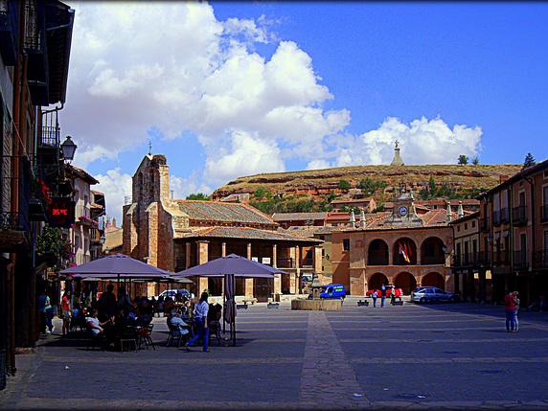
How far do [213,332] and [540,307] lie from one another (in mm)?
23248

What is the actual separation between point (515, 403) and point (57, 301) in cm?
3491

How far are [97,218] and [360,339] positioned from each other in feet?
152

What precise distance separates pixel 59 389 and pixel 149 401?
2083 mm

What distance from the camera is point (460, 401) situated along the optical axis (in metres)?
9.61

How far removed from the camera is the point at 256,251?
64.3 meters

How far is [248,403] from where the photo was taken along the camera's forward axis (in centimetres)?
953

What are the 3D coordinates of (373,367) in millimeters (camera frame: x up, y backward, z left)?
(-3275, -13505, -2006)

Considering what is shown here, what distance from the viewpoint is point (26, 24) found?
52.6 ft

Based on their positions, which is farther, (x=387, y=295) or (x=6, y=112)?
(x=387, y=295)

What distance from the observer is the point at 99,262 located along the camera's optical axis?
62.3ft

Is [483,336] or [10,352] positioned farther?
[483,336]

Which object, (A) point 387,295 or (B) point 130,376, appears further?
(A) point 387,295

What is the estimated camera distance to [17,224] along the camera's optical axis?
12437 millimetres

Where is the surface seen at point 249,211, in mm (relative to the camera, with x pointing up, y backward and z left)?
(-623, -72316, 2644)

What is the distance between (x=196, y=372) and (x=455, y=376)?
16.2ft

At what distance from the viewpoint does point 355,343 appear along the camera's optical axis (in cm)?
1882

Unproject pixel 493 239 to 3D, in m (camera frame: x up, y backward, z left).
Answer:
(-2.42, -46.76, -15.40)

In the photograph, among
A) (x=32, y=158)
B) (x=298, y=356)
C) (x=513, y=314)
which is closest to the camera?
(x=298, y=356)

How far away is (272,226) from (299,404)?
60.1 metres

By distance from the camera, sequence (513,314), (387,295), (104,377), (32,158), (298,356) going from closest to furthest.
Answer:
(104,377) < (298,356) < (32,158) < (513,314) < (387,295)

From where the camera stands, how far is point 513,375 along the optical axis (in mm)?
12251

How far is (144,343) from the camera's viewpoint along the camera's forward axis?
1951 cm
